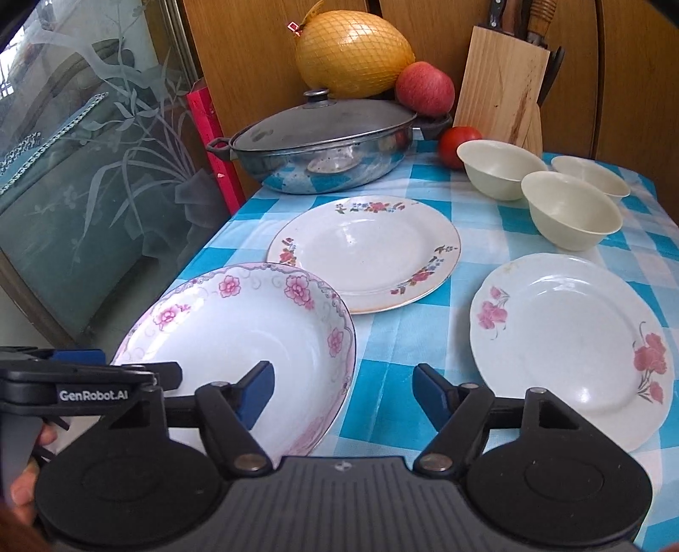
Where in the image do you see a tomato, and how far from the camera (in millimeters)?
(448, 147), 379 millimeters

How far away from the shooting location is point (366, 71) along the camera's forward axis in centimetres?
34.3

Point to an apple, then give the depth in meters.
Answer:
(425,89), 0.332 meters

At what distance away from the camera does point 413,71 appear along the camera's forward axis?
0.330m

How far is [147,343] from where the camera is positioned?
8.50 inches

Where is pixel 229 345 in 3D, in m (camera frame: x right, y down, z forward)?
(-0.084, 0.038, 0.226)

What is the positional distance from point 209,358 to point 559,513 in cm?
23.1

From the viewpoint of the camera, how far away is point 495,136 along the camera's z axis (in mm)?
384

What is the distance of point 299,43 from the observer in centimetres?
33.5

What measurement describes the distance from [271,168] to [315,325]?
0.230m

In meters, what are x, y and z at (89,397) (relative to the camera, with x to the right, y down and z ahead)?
(-0.119, 0.048, 0.108)

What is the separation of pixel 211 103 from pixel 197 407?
0.827m

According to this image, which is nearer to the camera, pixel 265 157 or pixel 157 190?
pixel 265 157

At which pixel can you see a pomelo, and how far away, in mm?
(352, 55), 321 mm

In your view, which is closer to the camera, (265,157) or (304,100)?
(265,157)

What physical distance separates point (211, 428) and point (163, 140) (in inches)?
31.79

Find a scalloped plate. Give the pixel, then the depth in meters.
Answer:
(568,344), 0.178 meters

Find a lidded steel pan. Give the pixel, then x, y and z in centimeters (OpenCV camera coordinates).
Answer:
[327,149], at (-1.6, -15.9, 32.1)

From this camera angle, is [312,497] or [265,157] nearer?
[312,497]

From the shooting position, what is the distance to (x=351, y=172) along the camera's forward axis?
0.355 m

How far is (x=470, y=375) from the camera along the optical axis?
18.8 cm

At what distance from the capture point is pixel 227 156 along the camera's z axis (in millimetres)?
421

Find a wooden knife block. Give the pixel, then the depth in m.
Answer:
(505, 85), 0.323 m
